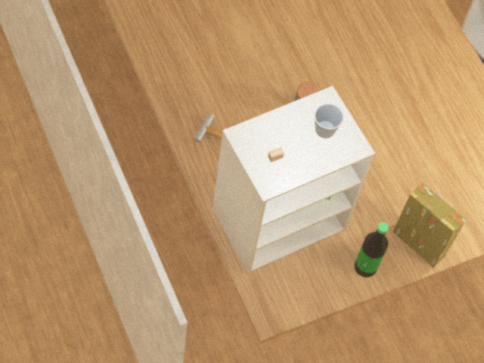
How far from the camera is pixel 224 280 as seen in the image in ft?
14.527

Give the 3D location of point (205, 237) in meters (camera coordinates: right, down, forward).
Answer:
(-0.143, 0.217, 4.507)

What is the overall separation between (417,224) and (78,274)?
1417mm

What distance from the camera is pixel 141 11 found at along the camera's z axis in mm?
4115

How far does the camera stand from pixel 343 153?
10.869 ft

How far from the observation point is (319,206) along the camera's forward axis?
3606mm

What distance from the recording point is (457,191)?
387.8 centimetres

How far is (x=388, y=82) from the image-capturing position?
405.9 centimetres

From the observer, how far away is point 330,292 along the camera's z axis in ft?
12.045

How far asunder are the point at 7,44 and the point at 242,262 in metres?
1.736

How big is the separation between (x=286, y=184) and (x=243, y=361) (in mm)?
1233

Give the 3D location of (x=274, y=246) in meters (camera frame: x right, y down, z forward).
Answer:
(0.104, 0.211, 3.716)

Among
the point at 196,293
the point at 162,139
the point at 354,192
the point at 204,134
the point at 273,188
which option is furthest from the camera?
the point at 162,139

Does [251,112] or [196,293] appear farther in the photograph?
[196,293]

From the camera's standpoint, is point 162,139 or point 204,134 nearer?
point 204,134

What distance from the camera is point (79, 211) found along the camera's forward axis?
4.452 metres

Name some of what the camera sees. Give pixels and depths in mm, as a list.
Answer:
- cup (327, 120): 3350 mm
- bottle (372, 252): 3539 mm

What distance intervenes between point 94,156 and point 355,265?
90.2 centimetres
